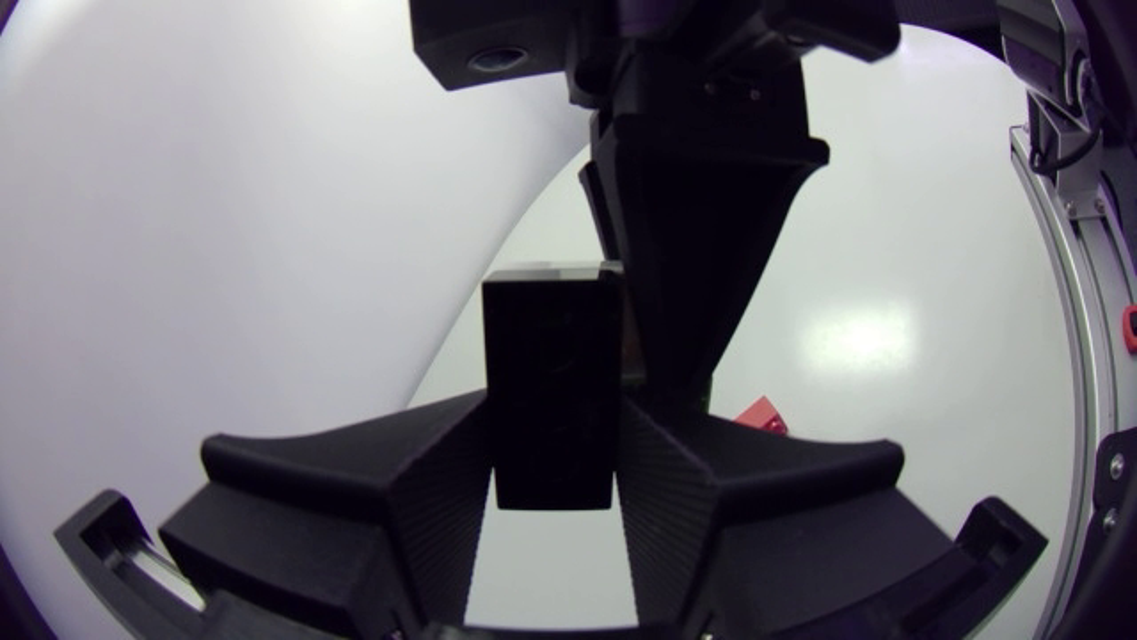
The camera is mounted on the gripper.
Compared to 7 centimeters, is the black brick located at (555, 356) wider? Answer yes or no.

No.

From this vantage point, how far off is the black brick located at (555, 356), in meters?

0.089 meters.

